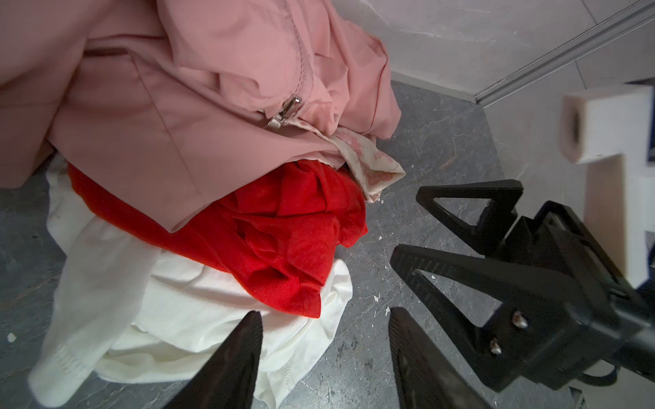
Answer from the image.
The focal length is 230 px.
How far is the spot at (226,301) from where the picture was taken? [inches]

approx. 6.1 in

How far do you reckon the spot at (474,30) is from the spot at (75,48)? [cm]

approx. 53.4 cm

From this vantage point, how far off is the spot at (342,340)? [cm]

approx. 26.4 cm

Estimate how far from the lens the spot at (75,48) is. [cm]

approx. 11.8 cm

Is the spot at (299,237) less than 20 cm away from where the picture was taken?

yep

